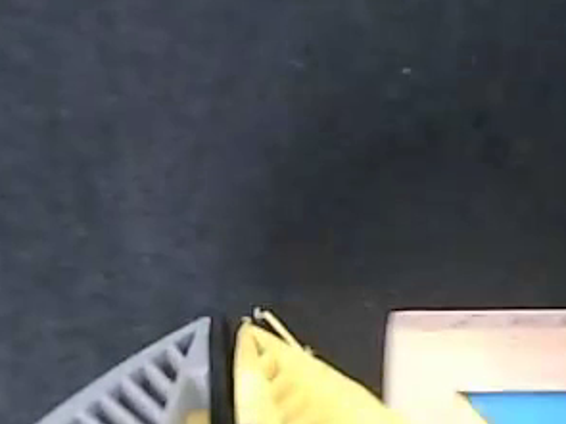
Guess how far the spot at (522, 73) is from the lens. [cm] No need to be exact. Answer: Approximately 12 cm
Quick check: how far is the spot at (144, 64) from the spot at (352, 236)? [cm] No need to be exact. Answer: Approximately 4 cm
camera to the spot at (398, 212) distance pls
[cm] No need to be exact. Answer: Approximately 13 cm
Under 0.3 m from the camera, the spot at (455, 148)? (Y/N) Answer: Y
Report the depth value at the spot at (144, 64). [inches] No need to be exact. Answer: Approximately 5 in
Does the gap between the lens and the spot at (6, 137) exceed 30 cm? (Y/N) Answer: N
